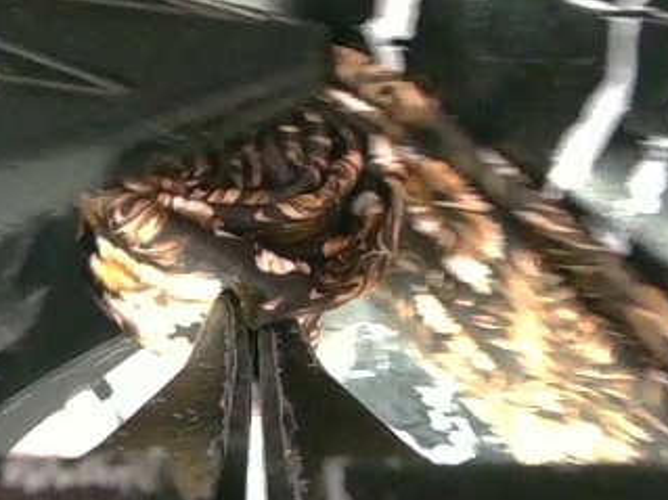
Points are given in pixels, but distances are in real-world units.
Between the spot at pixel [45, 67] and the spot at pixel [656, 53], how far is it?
3.4 inches
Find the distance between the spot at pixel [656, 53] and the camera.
3.7 inches
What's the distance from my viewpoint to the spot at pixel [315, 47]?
5.4 inches
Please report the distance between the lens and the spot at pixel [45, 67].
4.9 inches
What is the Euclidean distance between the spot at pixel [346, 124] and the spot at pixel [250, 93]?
0.7 inches
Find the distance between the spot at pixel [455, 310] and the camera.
5.9 inches
